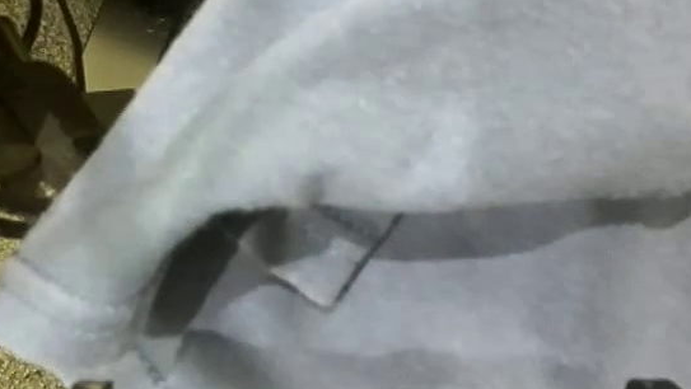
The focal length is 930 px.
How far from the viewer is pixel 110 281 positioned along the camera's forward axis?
0.504 feet

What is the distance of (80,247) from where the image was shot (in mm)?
157

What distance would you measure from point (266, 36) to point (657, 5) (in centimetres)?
5.9

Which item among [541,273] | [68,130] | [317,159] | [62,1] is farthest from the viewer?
[62,1]

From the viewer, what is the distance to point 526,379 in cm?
18.3

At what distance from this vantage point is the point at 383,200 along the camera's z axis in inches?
5.91

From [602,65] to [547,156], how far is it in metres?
0.01

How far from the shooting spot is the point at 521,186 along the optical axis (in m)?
0.15

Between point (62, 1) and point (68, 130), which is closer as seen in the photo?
point (68, 130)

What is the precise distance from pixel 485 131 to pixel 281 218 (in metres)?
0.04

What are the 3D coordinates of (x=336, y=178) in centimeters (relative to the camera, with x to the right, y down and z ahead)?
(-0.2, -0.2, 14.8)

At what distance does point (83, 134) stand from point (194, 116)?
0.09 metres

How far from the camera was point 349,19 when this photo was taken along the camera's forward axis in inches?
5.94

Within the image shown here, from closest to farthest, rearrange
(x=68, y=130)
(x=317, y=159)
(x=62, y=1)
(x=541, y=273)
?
(x=317, y=159) < (x=541, y=273) < (x=68, y=130) < (x=62, y=1)

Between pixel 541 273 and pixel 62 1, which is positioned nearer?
pixel 541 273

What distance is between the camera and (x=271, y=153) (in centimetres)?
14.7

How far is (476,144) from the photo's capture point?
0.15m

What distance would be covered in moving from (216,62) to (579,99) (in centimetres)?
5.9

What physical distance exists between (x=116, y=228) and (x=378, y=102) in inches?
1.88

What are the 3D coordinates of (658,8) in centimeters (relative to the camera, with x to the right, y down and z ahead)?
(4.4, -2.6, 14.9)

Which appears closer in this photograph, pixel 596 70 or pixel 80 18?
pixel 596 70

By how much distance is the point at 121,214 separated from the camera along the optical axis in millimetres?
156

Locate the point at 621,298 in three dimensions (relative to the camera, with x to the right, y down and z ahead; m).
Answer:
(0.050, 0.019, 0.181)
